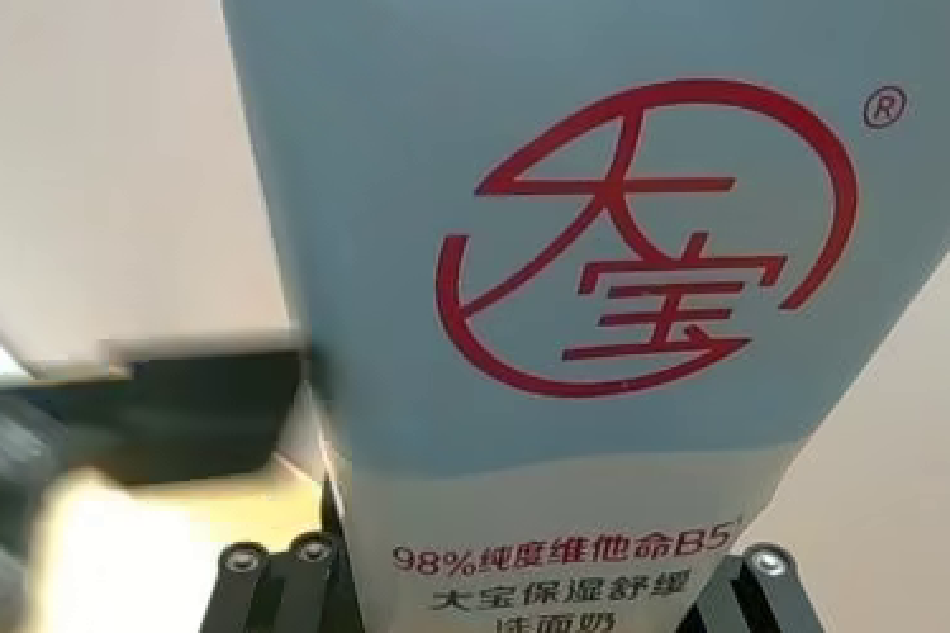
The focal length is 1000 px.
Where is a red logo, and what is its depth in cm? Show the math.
Position in the image: (672, 297)
Edge pixels: (448, 336), (840, 140)
Span in pixels = √((840 − 448)² + (336 − 140)²) = 438 px
Real span ≈ 3.9 cm
Depth = focal length × real span / span in pixels = 1000 × 3.9 / 438 = 8.9 cm
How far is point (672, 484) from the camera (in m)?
0.114
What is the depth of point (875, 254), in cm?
9.4
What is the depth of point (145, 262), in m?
0.524
